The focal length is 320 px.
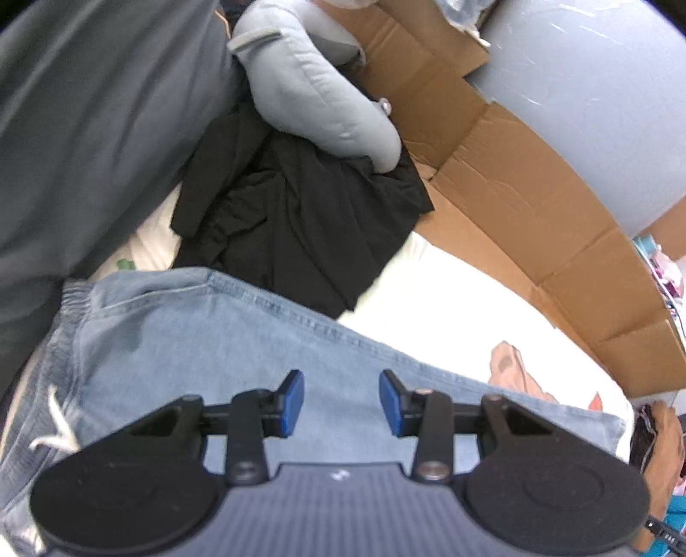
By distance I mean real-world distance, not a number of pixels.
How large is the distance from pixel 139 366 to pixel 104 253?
0.413ft

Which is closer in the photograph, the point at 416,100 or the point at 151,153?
the point at 151,153

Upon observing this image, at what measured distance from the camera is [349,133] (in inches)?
10.62

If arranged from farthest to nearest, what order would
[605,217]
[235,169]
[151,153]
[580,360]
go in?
[580,360] → [605,217] → [235,169] → [151,153]

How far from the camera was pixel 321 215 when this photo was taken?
30.2 centimetres

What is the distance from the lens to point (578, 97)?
312mm

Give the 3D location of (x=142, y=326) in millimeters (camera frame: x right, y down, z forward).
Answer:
(-193, 27, 262)

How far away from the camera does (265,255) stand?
305mm

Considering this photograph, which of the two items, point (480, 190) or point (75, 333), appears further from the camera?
point (480, 190)

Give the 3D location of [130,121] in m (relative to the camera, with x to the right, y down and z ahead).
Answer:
(-0.175, -0.147, 0.188)

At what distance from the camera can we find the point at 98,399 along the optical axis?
227 millimetres

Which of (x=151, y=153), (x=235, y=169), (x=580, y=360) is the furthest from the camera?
(x=580, y=360)

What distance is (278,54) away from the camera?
0.22 m

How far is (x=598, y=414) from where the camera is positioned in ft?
1.34

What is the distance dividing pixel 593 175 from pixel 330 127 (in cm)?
44.2

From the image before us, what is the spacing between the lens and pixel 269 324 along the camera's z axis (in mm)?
311

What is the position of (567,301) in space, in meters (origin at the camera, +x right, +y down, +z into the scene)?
(0.435, 0.005, 0.501)

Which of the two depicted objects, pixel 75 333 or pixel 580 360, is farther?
pixel 580 360

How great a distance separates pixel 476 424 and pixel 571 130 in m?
0.52

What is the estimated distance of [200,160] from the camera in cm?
27.0

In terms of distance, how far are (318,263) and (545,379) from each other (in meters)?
0.44

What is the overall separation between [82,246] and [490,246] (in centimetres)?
61.6

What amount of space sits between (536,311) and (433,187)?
30.7 cm
